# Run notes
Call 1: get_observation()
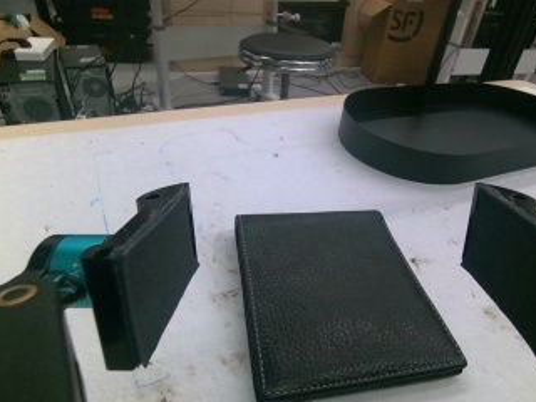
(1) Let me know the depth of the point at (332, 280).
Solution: Roughly 194 millimeters.
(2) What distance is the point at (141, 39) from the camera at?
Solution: Maybe 2452 millimeters.
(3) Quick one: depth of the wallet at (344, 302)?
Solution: Approximately 183 millimeters.
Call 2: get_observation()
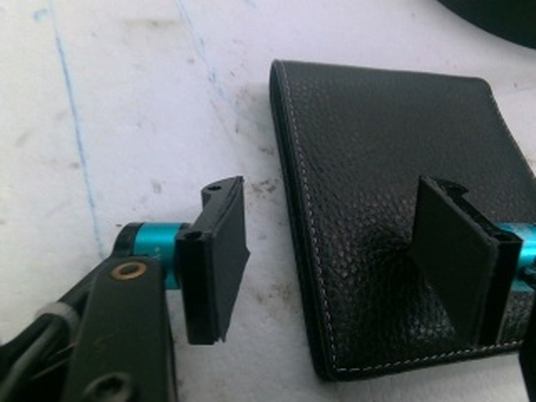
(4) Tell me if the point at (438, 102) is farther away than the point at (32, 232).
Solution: Yes.
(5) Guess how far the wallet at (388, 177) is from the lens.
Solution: The camera is 121 millimeters from the wallet at (388, 177).
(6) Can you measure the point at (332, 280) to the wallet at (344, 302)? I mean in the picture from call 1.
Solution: It's about 15 millimeters.
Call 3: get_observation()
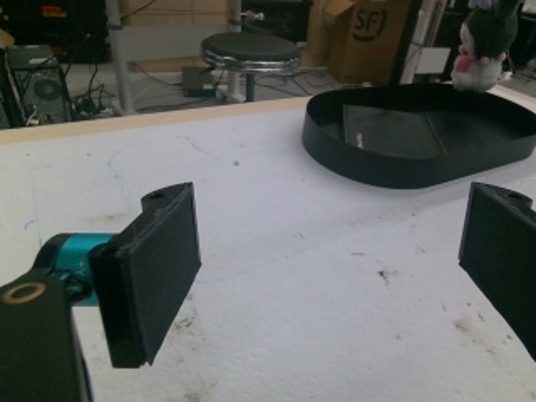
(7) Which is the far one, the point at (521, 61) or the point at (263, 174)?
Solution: The point at (521, 61) is deeper.
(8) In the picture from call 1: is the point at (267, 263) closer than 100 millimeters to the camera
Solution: No.
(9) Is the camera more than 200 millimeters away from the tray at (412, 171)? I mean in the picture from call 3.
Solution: Yes.
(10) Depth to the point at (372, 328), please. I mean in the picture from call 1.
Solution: About 172 millimeters from the camera.
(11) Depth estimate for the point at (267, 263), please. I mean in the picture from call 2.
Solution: About 114 millimeters.
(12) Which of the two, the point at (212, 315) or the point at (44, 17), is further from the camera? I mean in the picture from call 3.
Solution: I think the point at (44, 17).
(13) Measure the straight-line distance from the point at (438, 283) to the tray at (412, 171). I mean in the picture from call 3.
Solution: It comes to 107 millimeters.
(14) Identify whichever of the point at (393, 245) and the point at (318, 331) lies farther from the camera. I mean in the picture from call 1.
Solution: The point at (393, 245), by depth.
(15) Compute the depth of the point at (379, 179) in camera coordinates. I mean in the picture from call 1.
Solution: I'd estimate 306 millimeters.
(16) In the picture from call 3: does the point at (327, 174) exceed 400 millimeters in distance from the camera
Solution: No.
